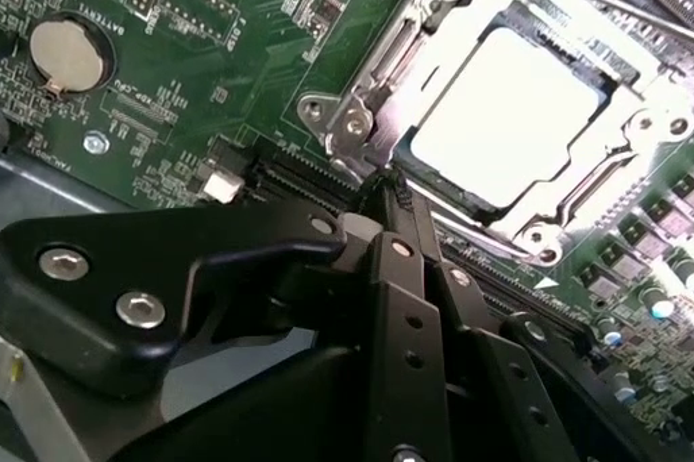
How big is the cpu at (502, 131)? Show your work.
Real span ≈ 4.5 cm
Endpoints: (462, 188), (555, 57)
Span in the image = sqrt((555 - 462)^2 + (188 - 57)^2) = 161 px
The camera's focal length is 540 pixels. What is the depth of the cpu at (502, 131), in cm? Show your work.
Distance = focal length * real span / span in the image = 540 * 4.5 / 161 = 15.1 cm
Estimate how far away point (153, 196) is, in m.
0.179
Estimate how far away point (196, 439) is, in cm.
6.4
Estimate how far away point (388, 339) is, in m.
0.084
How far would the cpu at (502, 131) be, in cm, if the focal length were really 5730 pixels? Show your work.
Distance = focal length * real span / span in the image = 5730 * 4.5 / 161 = 160.2 cm
